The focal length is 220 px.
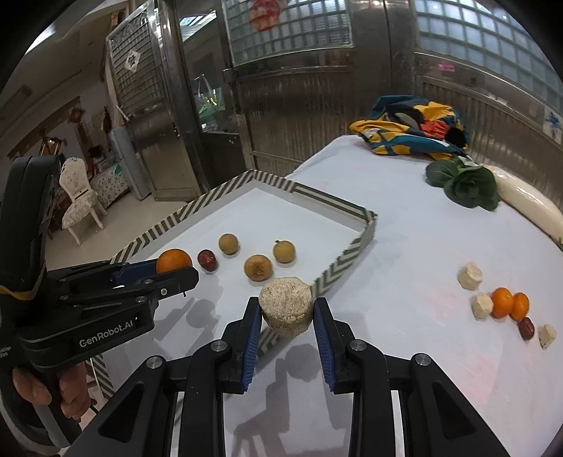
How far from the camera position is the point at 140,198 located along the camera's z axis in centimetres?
222.8

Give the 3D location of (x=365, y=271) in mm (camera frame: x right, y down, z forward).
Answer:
(87, 23, 217)

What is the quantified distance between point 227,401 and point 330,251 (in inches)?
7.32

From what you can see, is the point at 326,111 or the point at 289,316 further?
the point at 326,111

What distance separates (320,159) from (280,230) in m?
0.25

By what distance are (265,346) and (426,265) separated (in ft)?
0.64

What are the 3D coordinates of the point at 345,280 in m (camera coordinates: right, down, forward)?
(0.063, 0.032, 0.212)

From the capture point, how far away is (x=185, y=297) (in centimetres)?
21.7

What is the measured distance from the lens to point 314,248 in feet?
0.81

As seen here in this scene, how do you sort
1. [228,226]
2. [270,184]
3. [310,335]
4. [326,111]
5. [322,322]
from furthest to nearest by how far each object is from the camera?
[326,111]
[270,184]
[228,226]
[310,335]
[322,322]

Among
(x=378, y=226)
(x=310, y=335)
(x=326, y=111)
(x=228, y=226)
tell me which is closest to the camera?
(x=310, y=335)

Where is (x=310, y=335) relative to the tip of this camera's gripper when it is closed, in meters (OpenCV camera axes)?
(0.023, 0.038, 0.048)

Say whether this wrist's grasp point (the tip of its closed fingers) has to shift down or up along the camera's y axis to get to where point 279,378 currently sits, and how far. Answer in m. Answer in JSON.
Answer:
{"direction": "down", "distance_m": 0.067}

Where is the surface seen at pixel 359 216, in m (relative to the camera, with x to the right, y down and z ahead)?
(0.091, -0.040, 0.245)

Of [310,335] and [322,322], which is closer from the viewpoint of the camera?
[322,322]

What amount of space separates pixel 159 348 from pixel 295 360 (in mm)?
135

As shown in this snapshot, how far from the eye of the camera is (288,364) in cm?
16.0

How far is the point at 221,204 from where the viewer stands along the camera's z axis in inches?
13.03

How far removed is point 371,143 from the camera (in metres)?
0.43

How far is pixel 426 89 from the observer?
383 mm

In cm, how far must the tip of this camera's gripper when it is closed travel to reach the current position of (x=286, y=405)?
8.4

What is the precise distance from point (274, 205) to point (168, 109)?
1.74 m

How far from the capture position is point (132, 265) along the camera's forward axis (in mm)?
147

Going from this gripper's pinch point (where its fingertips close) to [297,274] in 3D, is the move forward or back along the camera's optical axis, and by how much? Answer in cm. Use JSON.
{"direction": "forward", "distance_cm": 9.5}

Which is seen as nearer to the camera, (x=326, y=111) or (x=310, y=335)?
(x=310, y=335)

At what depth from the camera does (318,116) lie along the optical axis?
715 mm

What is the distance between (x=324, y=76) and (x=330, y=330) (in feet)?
2.66
